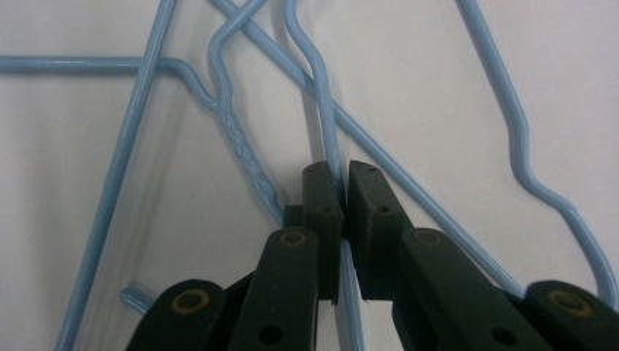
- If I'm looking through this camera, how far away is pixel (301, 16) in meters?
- Estimated at 0.112 m.
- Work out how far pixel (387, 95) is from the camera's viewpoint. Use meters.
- The depth is 0.115 m.
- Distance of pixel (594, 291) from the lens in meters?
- The depth is 0.124 m.
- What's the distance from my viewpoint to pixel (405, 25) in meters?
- Somewhere near 0.117 m.
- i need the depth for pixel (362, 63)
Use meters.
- About 0.114 m.
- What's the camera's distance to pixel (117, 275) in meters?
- Its depth is about 0.103 m.
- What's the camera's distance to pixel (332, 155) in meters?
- 0.110 m, roughly.
